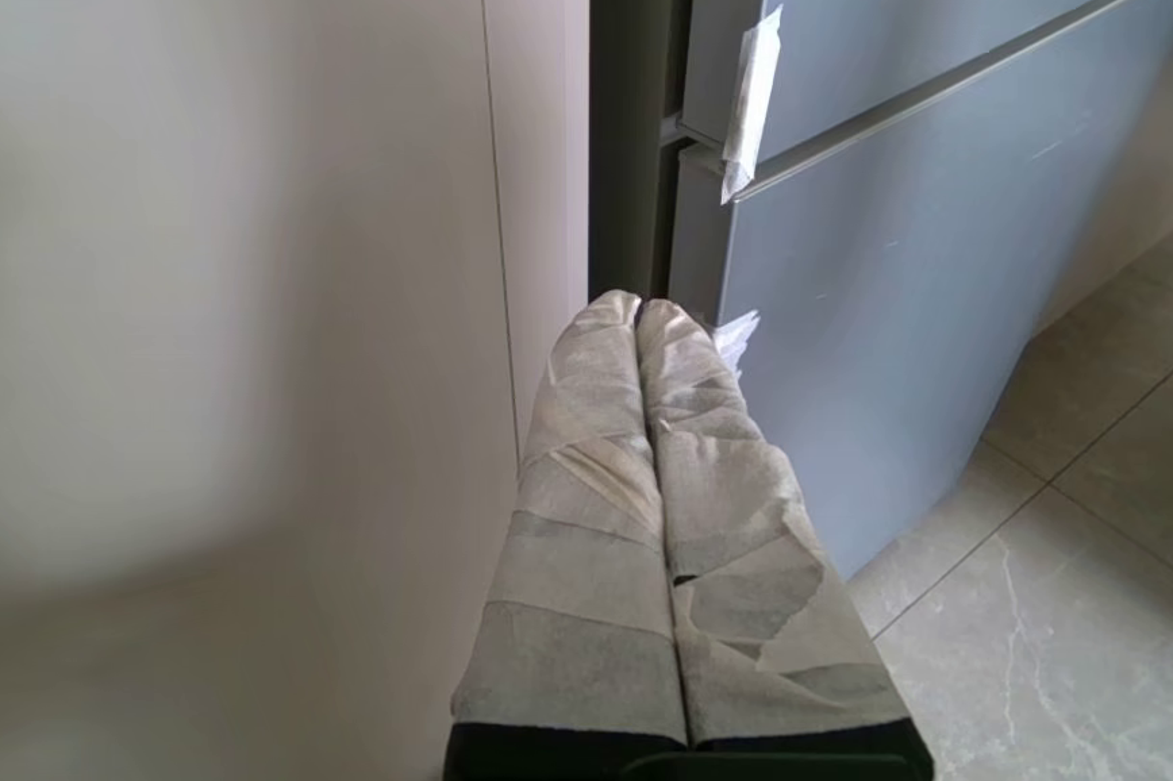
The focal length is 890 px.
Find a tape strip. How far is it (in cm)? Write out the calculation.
Location: (749, 97)
Edges: (734, 199), (766, 14)
Size in pixels = √((766 - 734)² + (199 - 14)²) = 188 px
Actual size ≈ 10.3 cm
Depth = focal length × actual size / size in pixels = 890 × 10.3 / 188 = 48.8 cm
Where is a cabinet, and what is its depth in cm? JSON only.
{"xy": [97, 285], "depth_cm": 37.6}
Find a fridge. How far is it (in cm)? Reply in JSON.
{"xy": [907, 326], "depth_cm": 77.9}
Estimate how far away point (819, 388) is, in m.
0.729
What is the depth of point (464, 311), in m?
0.536
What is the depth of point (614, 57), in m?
0.516
